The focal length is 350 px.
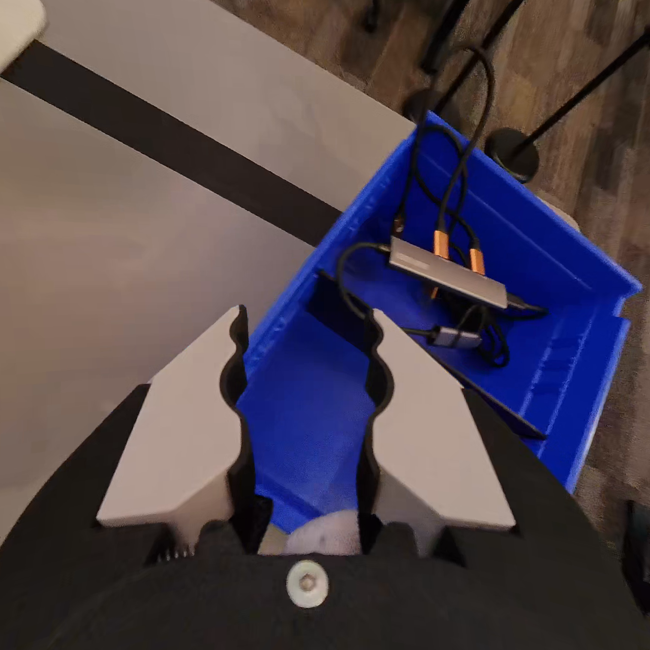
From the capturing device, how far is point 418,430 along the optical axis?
7.9 centimetres

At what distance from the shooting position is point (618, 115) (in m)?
1.796

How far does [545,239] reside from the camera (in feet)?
0.931

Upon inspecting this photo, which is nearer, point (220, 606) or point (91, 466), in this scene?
point (220, 606)

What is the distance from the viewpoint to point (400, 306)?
335 millimetres

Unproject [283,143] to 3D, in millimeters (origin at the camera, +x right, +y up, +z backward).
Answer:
(-42, 173, -346)

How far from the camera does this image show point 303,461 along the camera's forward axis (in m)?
0.273

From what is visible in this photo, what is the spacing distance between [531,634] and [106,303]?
0.301m

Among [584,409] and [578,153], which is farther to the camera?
[578,153]

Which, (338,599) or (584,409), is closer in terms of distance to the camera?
(338,599)

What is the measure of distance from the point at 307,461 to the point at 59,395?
7.56 inches

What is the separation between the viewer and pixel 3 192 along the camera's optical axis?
261mm

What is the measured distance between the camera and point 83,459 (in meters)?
0.067

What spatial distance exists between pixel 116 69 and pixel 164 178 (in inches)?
4.36

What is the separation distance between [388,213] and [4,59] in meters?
0.343

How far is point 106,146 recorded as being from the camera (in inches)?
11.57

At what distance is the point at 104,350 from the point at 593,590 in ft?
0.956

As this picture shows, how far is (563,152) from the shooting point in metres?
1.619

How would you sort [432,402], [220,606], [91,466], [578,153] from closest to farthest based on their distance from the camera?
1. [220,606]
2. [91,466]
3. [432,402]
4. [578,153]

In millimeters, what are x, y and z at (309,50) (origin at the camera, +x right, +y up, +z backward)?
(-62, 1006, -1357)

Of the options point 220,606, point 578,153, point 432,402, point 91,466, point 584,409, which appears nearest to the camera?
point 220,606

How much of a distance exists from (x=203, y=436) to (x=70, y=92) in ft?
1.204

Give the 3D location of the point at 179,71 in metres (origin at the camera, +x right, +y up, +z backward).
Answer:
(-0.137, 0.234, -0.332)
